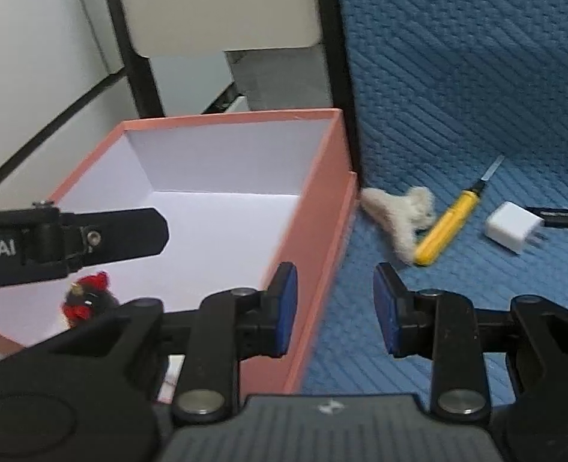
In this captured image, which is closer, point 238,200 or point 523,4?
point 523,4

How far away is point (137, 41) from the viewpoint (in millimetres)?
546

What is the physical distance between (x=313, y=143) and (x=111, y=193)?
0.895ft

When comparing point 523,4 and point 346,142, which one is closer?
point 523,4

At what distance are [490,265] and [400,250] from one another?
0.298 feet

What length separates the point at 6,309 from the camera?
40.6 cm

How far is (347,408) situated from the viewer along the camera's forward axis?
0.194ft

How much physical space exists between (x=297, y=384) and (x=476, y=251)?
0.215 metres

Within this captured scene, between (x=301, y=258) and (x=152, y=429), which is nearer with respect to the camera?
(x=152, y=429)

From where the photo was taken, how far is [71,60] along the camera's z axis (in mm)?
625

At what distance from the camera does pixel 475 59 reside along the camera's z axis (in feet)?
1.208

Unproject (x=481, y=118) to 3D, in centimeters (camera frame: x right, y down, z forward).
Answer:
(20.0, -11.1, 41.3)

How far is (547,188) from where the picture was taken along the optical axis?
419 millimetres

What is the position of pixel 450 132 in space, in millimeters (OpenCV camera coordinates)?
(173, -100, 434)

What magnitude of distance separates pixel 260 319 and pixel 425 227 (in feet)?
1.206

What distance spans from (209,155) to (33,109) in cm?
30.5

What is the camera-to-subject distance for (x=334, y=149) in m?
0.424

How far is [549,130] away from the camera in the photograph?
388mm

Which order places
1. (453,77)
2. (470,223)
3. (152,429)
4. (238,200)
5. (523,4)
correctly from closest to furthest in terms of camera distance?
(152,429) → (523,4) → (453,77) → (470,223) → (238,200)

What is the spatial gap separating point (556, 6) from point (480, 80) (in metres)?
0.107

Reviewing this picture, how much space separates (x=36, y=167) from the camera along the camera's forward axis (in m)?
0.613

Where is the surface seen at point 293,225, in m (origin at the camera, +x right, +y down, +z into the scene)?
(0.007, -0.004, 0.334)

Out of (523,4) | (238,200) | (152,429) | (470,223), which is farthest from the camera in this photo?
(238,200)
